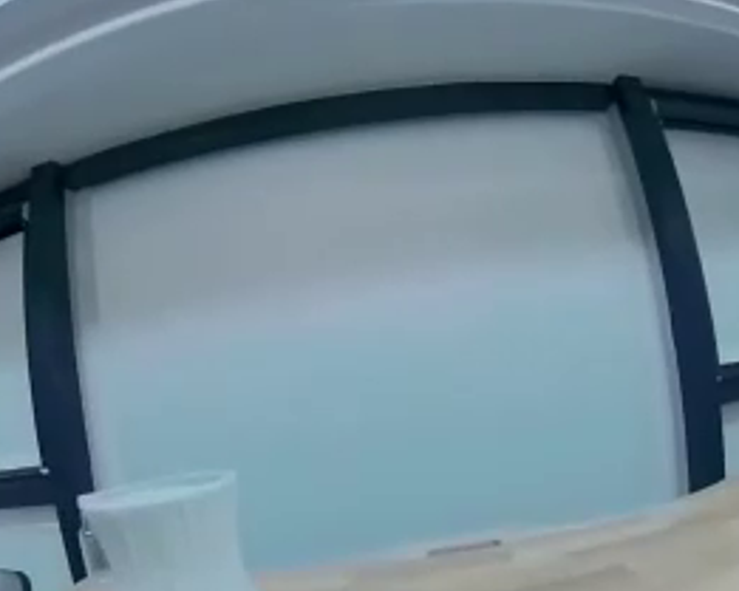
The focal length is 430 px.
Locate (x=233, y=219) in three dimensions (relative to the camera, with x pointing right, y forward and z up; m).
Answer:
(-0.357, 1.130, 0.211)

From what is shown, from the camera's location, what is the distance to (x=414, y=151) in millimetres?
1180

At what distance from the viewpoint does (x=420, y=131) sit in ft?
3.919

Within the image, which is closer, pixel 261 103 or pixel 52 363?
pixel 52 363

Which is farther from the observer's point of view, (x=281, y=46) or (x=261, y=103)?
(x=261, y=103)

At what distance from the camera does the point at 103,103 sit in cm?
96.5

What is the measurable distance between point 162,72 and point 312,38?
352 millimetres

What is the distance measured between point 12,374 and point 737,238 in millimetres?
2217

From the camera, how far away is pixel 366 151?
1.178m

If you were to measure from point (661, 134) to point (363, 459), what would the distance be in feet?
4.081

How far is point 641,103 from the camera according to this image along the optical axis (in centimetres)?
114.1

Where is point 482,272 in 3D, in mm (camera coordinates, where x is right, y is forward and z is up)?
(291, 1105, 64)

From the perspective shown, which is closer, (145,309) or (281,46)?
(281,46)

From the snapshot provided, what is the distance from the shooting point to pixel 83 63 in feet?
2.832

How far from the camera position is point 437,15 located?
92.9 centimetres

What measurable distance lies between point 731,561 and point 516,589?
28.3 centimetres

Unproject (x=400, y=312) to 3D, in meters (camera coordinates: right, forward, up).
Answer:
(0.078, 1.078, -0.041)

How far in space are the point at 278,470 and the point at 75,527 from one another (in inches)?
22.33

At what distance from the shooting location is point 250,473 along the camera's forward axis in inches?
38.52

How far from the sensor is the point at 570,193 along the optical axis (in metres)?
1.165

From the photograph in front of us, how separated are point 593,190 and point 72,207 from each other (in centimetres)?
150.0
